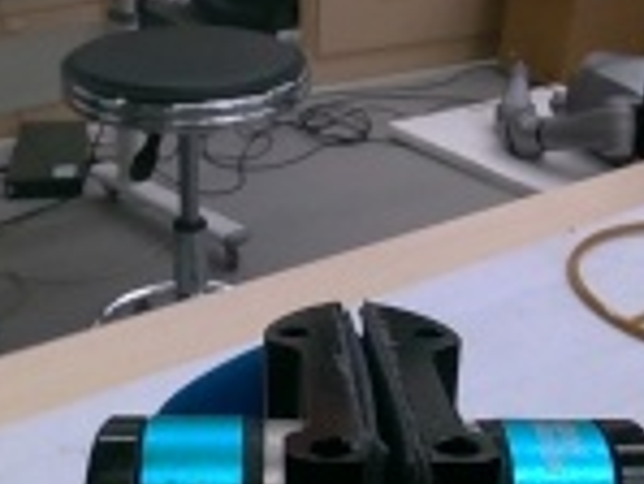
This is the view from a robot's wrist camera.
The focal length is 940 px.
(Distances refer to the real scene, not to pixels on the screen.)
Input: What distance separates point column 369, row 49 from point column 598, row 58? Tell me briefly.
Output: Somewhere around 0.9 metres.
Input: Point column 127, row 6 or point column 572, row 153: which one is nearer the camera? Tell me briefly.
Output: I'd say point column 127, row 6.
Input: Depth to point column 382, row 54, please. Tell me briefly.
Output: Point column 382, row 54 sits about 3.2 metres away.
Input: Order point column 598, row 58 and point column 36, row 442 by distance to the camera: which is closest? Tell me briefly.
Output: It's point column 36, row 442.
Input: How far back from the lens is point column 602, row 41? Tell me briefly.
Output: Around 3.0 metres.
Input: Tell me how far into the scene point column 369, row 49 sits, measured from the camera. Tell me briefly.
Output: About 3.1 metres from the camera.
